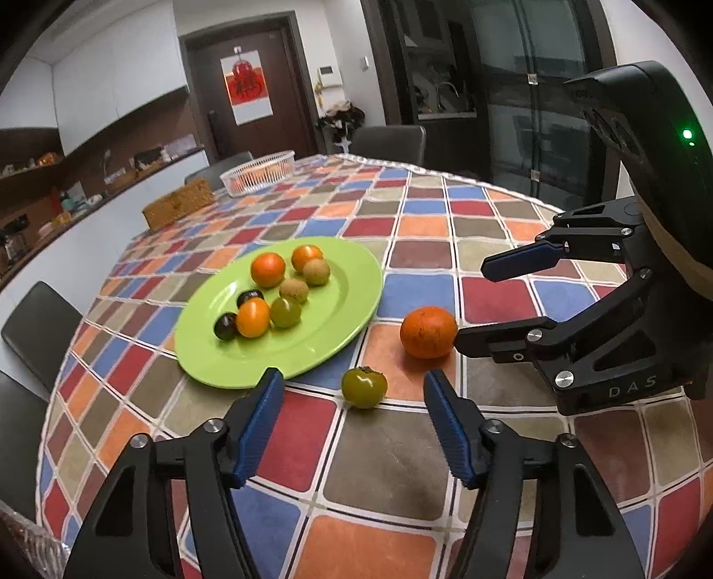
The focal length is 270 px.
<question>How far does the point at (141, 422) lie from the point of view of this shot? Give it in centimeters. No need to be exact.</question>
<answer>about 18 cm</answer>
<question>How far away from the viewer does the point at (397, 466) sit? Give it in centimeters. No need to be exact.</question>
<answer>about 14 cm</answer>
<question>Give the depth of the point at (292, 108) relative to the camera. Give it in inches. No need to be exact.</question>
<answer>about 76 in</answer>
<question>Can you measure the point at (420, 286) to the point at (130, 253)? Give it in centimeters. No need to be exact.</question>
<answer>about 87 cm</answer>
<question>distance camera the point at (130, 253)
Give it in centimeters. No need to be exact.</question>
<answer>about 64 cm</answer>
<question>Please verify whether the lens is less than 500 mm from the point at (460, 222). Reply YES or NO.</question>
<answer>YES</answer>
